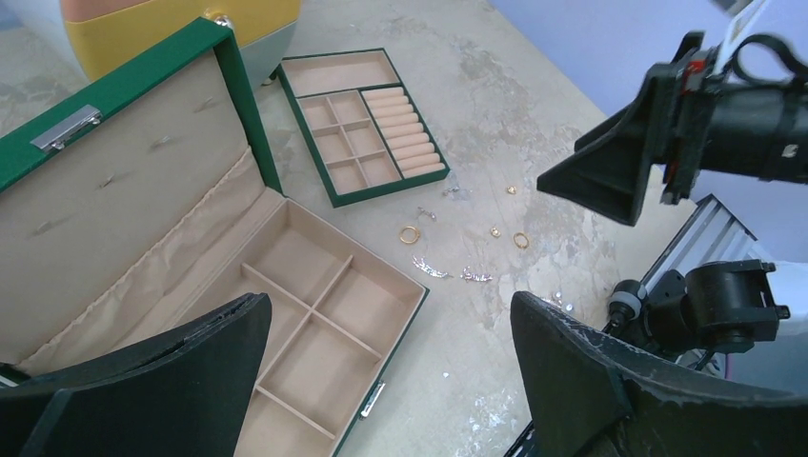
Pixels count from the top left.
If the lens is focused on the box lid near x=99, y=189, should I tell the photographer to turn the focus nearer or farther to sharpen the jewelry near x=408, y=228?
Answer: farther
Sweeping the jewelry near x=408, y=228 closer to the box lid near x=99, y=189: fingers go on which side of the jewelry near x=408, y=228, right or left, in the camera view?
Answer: right
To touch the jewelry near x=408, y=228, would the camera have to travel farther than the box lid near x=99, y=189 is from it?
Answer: yes
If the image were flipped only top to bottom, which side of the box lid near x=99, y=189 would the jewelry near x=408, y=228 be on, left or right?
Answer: right
